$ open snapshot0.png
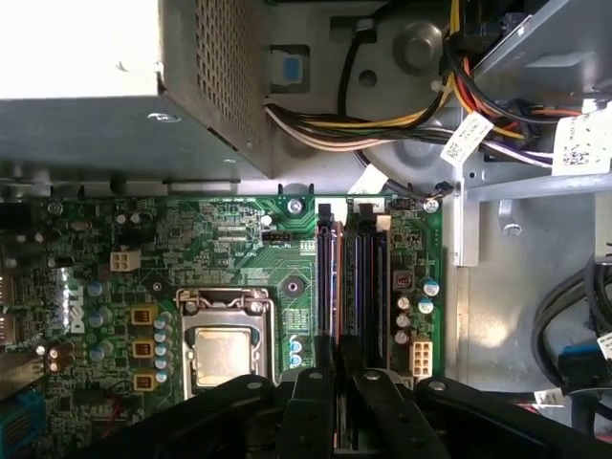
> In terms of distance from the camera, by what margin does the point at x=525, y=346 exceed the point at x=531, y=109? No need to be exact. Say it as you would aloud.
thirty millimetres
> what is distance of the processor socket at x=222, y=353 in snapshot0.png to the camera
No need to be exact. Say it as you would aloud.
two hundred three millimetres
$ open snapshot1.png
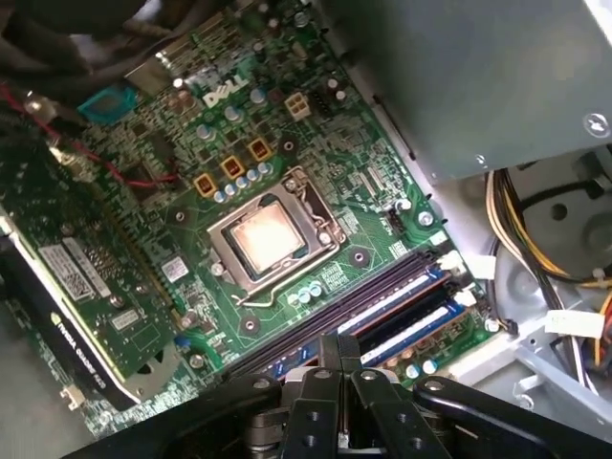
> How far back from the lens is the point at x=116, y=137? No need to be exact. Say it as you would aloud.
two hundred eighteen millimetres
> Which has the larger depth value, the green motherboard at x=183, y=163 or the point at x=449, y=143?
the green motherboard at x=183, y=163
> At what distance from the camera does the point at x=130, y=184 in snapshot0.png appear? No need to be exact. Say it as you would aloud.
two hundred ten millimetres
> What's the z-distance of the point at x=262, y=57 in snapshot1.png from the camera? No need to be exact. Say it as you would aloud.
two hundred ten millimetres
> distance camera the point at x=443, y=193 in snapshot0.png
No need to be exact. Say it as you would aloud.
one hundred ninety-eight millimetres
